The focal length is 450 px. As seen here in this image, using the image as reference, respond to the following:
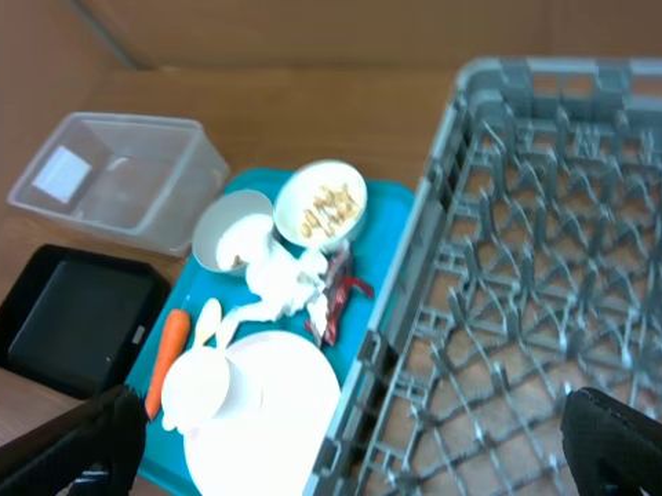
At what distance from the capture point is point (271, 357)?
0.519 m

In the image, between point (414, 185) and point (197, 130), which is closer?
point (414, 185)

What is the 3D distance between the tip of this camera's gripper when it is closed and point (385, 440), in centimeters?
37.0

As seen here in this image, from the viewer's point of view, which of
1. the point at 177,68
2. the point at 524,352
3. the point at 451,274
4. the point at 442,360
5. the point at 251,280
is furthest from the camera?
the point at 177,68

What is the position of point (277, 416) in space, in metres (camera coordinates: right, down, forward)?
(-0.057, 0.183, 0.489)

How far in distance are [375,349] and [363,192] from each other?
20.6 cm

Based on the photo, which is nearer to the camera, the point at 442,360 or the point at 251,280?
the point at 442,360

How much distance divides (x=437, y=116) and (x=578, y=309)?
1.058 ft

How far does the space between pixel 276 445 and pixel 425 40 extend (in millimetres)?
561

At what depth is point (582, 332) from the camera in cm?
40.5

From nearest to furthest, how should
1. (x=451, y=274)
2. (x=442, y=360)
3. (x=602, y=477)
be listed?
1. (x=602, y=477)
2. (x=442, y=360)
3. (x=451, y=274)

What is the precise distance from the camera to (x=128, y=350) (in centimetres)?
58.6

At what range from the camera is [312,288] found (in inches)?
20.11

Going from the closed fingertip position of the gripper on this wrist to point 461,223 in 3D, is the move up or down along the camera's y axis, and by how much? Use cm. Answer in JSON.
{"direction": "up", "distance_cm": 6.2}

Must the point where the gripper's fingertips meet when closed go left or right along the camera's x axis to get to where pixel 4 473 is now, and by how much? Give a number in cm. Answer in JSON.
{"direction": "left", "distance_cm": 4.8}

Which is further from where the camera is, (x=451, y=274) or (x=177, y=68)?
(x=177, y=68)

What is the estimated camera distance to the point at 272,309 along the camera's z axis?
529 mm

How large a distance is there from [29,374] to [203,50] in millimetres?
620

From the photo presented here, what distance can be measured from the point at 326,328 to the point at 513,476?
225 millimetres

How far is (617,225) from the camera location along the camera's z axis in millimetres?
435

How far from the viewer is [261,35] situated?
75.2 cm

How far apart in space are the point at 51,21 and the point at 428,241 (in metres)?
0.924

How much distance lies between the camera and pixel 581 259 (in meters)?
0.434

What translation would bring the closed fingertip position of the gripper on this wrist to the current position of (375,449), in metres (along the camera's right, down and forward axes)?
(0.039, 0.160, 0.333)

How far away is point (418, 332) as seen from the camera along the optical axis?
462 millimetres

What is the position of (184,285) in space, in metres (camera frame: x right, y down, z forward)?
(-0.200, 0.052, 0.623)

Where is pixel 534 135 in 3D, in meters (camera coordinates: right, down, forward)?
(0.240, -0.132, 0.512)
